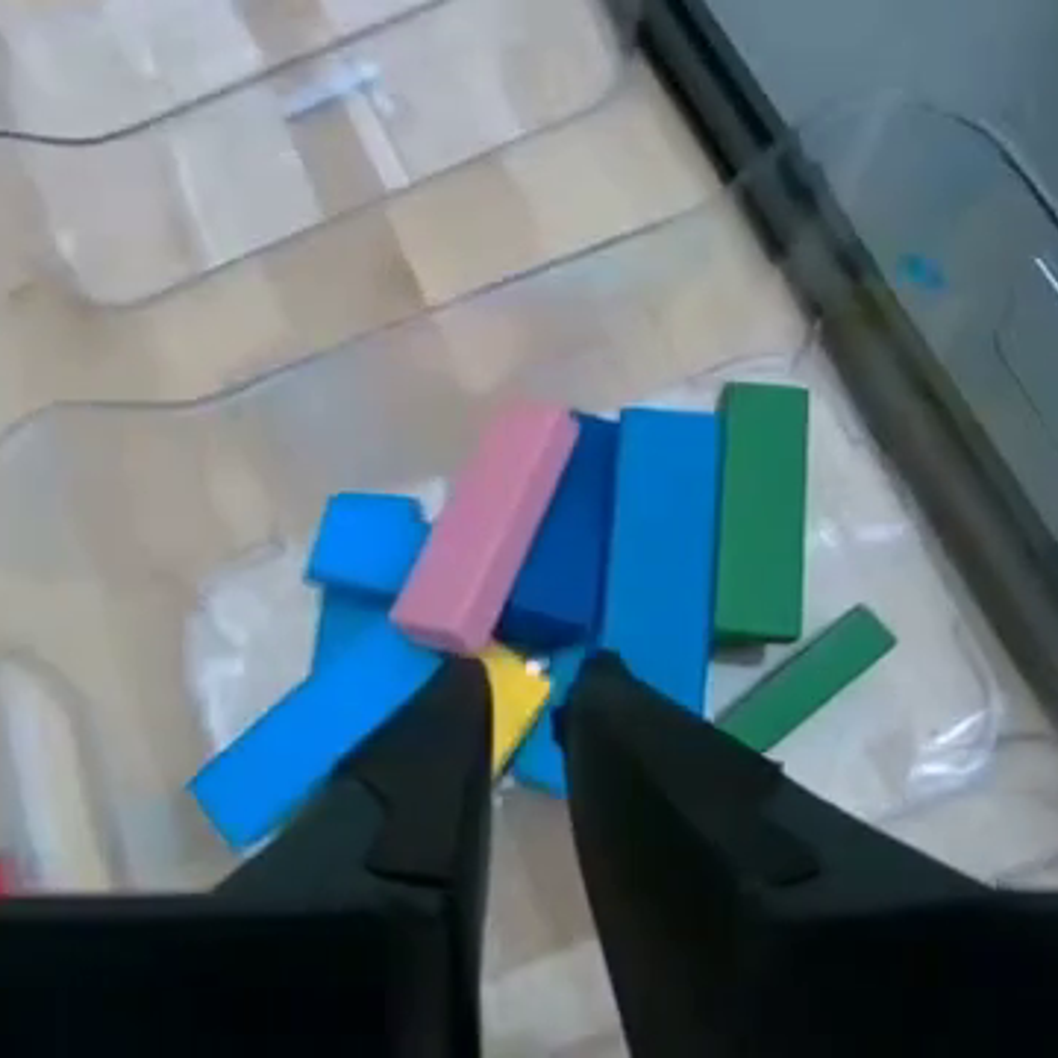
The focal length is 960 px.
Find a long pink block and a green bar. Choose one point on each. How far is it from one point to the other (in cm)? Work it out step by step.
Long pink block: at (448, 606), depth ≈ 25.9 cm
Green bar: at (762, 409), depth ≈ 28.2 cm
Gap across the image ≈ 10.9 cm
Depth gap = 28.2 - 25.9 = 2.3 cm
Total distance = √(gap across the image² + depth gap²) = √(10.9² + 2.3²) = 11.1 cm
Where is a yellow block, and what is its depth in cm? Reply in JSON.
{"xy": [521, 689], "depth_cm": 26.4}
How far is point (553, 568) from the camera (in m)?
0.270
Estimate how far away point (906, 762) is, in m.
0.279
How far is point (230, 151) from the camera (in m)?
0.364
